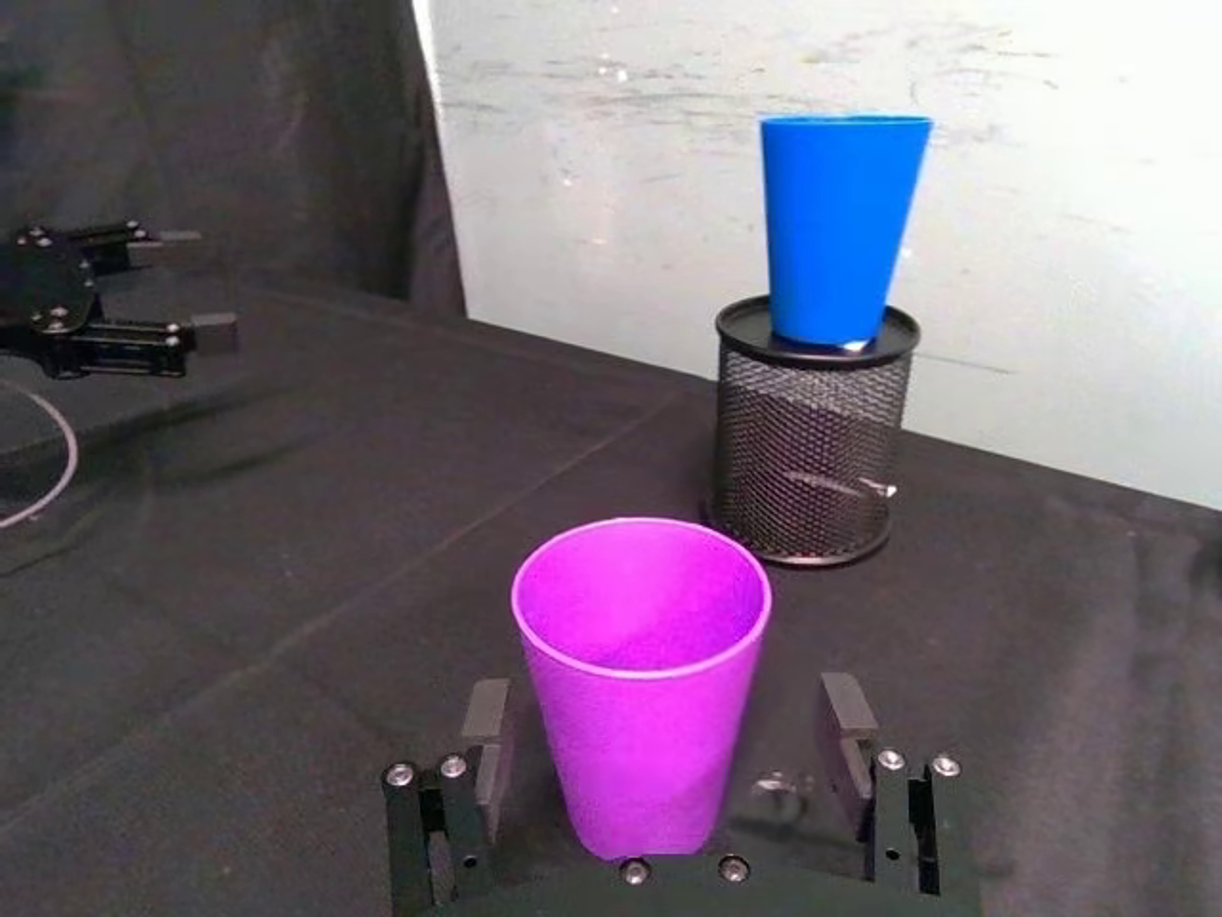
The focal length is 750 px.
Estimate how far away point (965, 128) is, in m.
0.61
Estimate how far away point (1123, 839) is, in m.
0.21
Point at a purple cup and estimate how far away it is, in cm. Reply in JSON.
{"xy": [642, 612], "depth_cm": 22.9}
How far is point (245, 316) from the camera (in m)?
0.68
